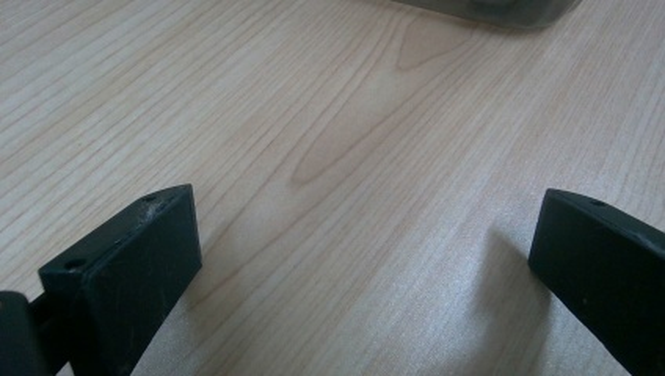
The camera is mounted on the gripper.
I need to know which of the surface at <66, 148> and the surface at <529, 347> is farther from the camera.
The surface at <66, 148>.
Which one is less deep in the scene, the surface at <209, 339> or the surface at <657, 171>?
The surface at <209, 339>.
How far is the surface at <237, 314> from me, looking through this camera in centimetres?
9.0 cm.
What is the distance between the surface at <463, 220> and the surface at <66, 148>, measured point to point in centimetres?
12.9 cm.
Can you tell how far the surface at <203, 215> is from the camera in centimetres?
10.2 cm.
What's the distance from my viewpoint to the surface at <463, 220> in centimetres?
10.2 cm.
